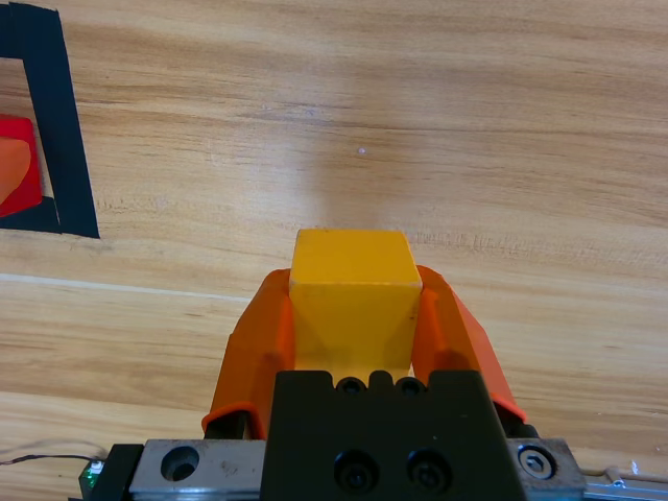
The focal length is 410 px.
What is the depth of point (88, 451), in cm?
29.0
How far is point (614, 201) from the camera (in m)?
0.19
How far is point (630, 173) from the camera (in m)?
0.18
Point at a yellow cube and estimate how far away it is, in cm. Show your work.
Location: (356, 284)
Endpoints: (292, 306), (418, 306)
Span in the image = 418 − 292 = 126 px
Actual span ≈ 3.9 cm
Distance from the camera = focal length × actual span / span in the image = 410 × 3.9 / 126 = 12.7 cm
